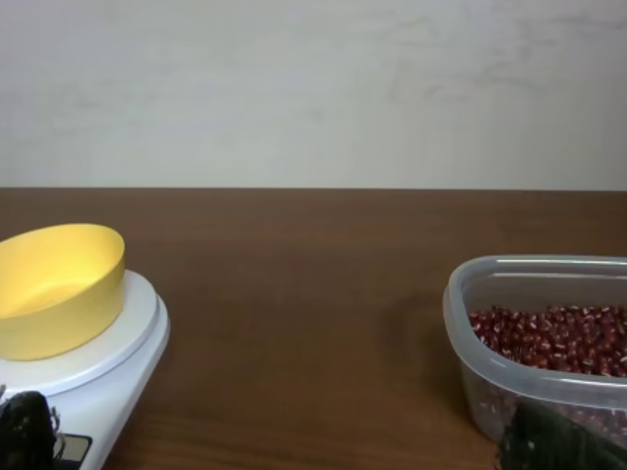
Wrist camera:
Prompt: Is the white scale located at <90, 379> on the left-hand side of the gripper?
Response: yes

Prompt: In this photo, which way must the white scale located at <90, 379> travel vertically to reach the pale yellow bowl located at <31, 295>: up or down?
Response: up

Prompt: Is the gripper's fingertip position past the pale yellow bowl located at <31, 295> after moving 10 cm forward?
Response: no

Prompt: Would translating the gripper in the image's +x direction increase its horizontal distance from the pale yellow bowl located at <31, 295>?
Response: yes

